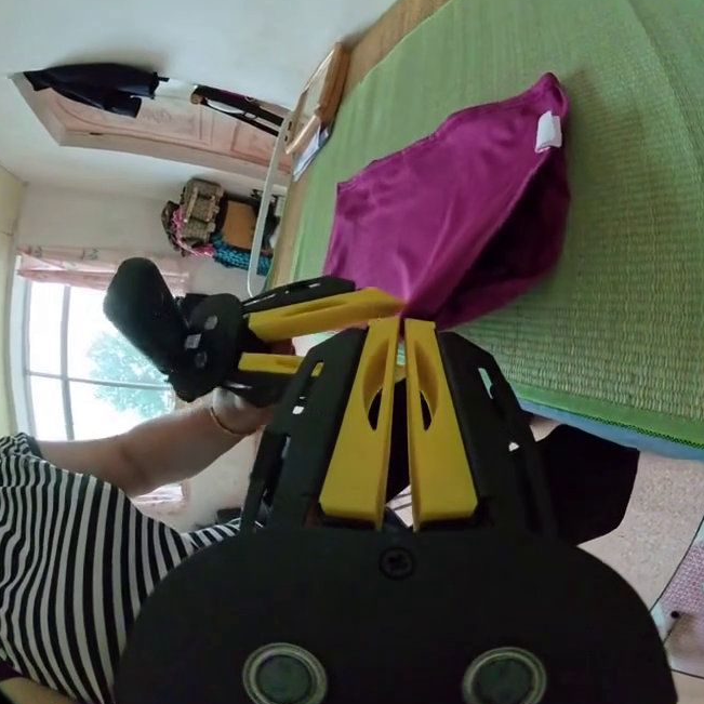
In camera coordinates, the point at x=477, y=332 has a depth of fifteen inches.
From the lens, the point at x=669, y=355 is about six inches away.
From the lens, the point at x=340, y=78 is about thirty-six inches away.
